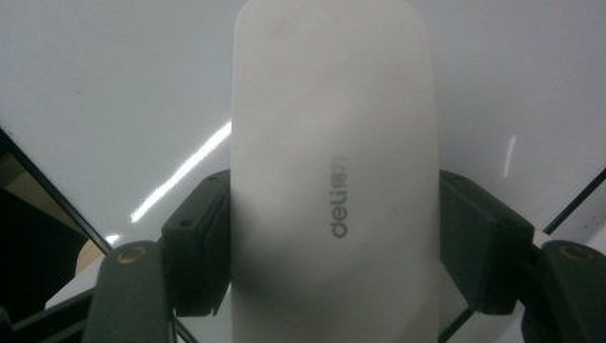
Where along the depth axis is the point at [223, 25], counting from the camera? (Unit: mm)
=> 94
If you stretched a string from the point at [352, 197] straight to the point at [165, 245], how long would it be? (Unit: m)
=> 0.051
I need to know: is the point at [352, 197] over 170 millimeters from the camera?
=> Nope
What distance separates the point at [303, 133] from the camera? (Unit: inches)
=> 3.6
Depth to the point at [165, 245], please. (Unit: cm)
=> 6.9
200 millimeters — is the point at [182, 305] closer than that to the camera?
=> Yep
